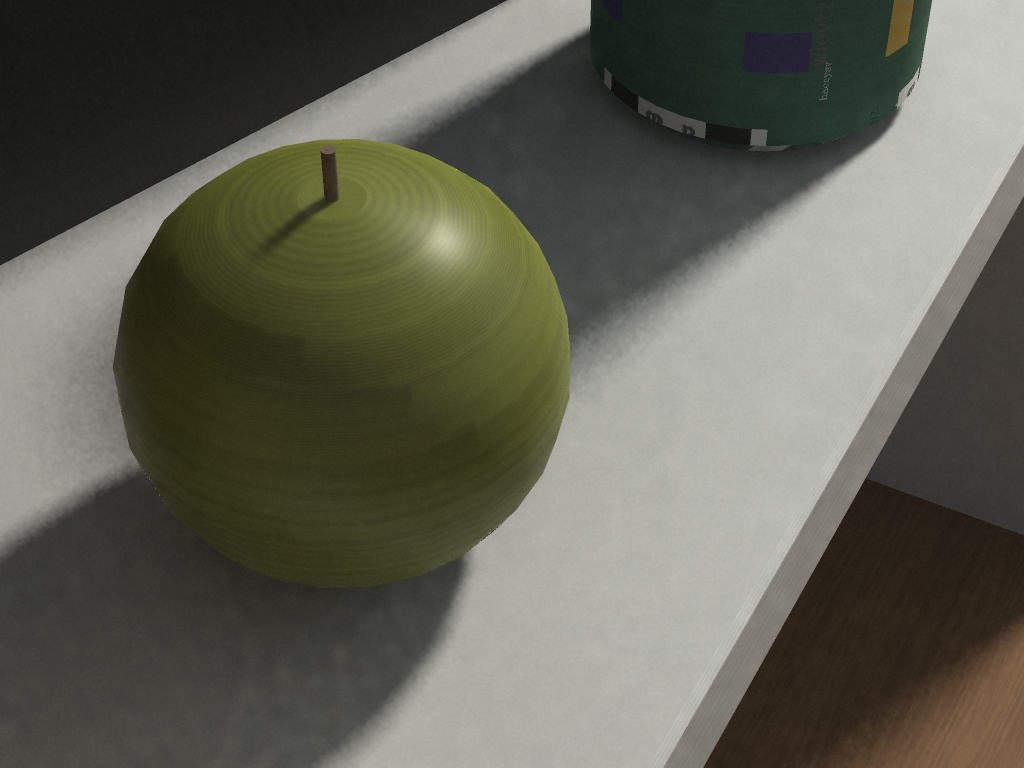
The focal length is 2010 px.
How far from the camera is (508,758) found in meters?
0.349

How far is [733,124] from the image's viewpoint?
46.5cm

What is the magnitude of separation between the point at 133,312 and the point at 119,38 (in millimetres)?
111

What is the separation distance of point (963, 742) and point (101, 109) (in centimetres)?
79.7

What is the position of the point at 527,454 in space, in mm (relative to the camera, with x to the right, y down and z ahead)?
(3, 12, 349)

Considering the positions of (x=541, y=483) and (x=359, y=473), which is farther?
(x=541, y=483)

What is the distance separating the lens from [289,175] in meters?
0.347

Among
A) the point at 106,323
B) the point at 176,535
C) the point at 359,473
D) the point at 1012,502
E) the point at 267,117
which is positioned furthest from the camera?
the point at 1012,502

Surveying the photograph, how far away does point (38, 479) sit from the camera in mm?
398

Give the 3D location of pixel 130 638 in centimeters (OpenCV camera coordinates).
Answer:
(-7.0, 4.7, 36.9)

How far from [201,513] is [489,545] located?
6.5cm

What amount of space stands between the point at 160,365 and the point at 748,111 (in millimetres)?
179

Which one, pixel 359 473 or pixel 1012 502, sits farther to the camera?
pixel 1012 502

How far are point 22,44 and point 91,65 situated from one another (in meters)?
0.020

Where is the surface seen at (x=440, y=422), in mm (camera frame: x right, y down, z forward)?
(-12, 6, 332)

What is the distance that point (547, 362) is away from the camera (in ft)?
1.141

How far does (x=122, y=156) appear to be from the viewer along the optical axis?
0.455m

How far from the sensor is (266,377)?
0.327 metres

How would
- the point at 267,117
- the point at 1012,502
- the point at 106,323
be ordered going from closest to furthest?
the point at 106,323, the point at 267,117, the point at 1012,502

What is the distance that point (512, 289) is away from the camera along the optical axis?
0.343 m

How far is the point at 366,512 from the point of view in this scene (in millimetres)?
335
